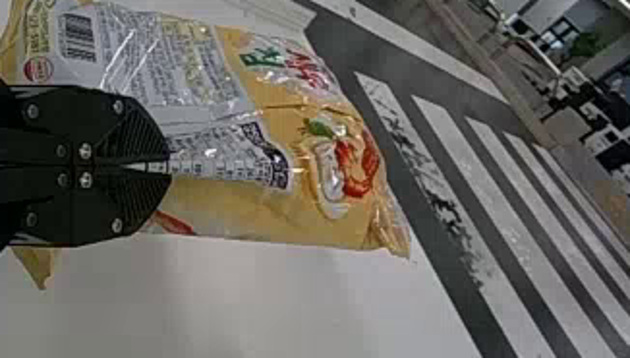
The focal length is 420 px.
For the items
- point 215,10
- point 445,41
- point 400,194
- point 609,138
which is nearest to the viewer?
point 215,10

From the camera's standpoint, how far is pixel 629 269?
461.1 centimetres

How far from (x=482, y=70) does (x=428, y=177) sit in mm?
4550

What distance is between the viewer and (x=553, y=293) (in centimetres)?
286.9

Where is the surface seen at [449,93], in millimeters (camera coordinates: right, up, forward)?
(1372, 876, 4317)

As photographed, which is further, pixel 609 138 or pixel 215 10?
pixel 609 138

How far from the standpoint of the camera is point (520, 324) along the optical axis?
7.545 ft

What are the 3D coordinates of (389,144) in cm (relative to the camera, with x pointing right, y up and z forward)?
(46.0, 21.9, 262.8)

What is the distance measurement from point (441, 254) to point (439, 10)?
20.456ft

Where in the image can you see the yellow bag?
(271, 209)

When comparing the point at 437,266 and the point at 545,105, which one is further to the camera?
the point at 545,105

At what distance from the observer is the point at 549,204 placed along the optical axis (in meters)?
4.22

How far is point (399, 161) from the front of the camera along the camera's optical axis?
8.419ft

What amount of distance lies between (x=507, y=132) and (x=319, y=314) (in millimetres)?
5133

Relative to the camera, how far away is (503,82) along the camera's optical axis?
646.1 cm

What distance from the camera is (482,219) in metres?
2.85

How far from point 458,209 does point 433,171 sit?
302mm

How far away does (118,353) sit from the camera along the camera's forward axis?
0.847 feet
